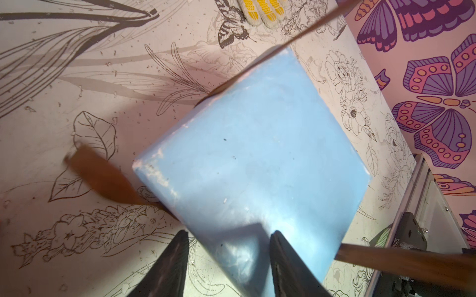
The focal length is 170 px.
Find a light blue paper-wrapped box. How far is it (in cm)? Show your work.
Location: (256, 167)
Opposite edges: (204, 101), (335, 254)
Span in the image = √((335 − 204)² + (254 − 101)²) = 201 px
Real span ≈ 13.0 cm
Depth = focal length × real span / span in the image = 170 × 13.0 / 201 = 11.0 cm
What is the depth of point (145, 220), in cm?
14.0
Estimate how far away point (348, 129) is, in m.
0.312
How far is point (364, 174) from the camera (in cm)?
14.7
